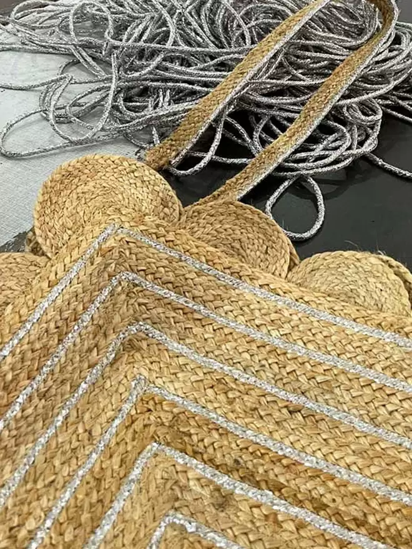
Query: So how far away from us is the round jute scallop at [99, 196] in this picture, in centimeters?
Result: approximately 66.9 centimeters
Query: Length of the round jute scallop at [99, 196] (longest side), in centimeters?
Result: approximately 9.3 centimeters
